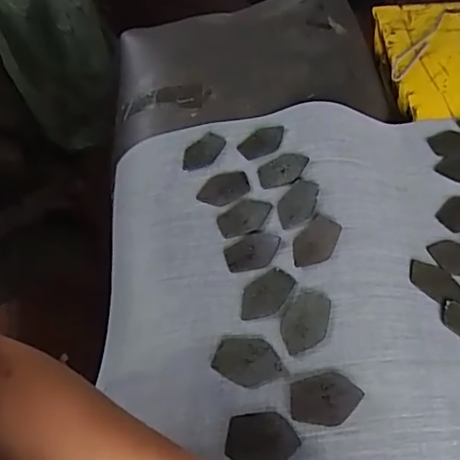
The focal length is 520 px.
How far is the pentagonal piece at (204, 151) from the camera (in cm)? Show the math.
Endpoints: (183, 169), (223, 137)
Real span ≈ 5.6 cm
Apparent span = sqrt((223 - 183)^2 + (169 - 137)^2) = 51 px
Distance from the camera = focal length * real span / apparent span = 520 * 5.6 / 51 = 57.1 cm
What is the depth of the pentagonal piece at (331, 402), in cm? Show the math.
Endpoints: (290, 395), (364, 395)
Real span ≈ 5.5 cm
Apparent span = 364 - 290 = 74 px
Distance from the camera = focal length * real span / apparent span = 520 * 5.5 / 74 = 38.6 cm
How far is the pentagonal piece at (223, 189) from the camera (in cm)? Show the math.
Endpoints: (197, 199), (247, 177)
Real span ≈ 5.7 cm
Apparent span = sqrt((247 - 197)^2 + (199 - 177)^2) = 55 px
Distance from the camera = focal length * real span / apparent span = 520 * 5.7 / 55 = 53.9 cm
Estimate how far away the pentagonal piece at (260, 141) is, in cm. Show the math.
Endpoints: (238, 150), (283, 131)
Real span ≈ 5.4 cm
Apparent span = sqrt((283 - 238)^2 + (150 - 131)^2) = 49 px
Distance from the camera = focal length * real span / apparent span = 520 * 5.4 / 49 = 57.3 cm
